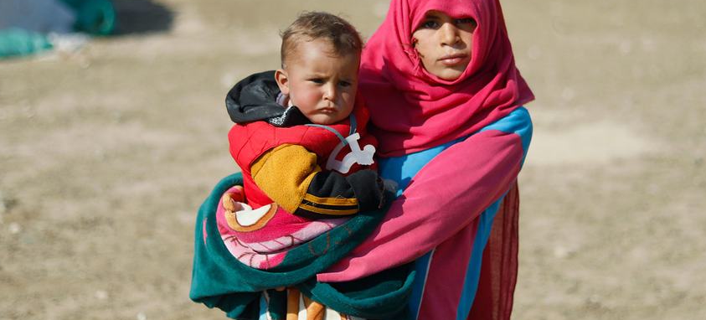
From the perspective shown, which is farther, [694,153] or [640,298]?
[694,153]

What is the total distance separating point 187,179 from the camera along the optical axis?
6.42 m

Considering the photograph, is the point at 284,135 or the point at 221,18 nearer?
the point at 284,135

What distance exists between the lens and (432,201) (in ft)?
7.64

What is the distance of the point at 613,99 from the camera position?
27.0 ft

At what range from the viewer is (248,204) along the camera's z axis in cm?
247

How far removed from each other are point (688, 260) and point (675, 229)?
0.41 metres

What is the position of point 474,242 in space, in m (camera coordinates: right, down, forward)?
(0.32, 0.22, 2.55)

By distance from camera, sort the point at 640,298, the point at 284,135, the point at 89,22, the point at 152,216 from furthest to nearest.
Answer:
1. the point at 89,22
2. the point at 152,216
3. the point at 640,298
4. the point at 284,135

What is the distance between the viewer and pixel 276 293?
8.00ft

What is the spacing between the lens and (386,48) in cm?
271

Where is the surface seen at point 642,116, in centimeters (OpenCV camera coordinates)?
(234, -35, 780)

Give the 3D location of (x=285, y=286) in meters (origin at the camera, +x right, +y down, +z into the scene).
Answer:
(-0.17, 0.31, 2.33)

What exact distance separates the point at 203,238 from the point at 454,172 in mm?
704

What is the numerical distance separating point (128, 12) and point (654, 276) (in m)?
7.53

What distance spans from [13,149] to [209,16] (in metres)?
4.42

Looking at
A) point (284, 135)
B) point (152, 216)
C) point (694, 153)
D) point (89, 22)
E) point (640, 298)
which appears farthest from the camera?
point (89, 22)

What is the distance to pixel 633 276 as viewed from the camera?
17.0 feet

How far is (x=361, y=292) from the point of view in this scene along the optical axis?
2.32 m

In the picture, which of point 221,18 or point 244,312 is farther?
point 221,18

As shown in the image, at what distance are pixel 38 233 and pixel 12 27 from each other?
4978 mm

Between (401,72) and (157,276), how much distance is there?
2826 mm

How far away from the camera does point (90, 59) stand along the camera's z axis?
363 inches
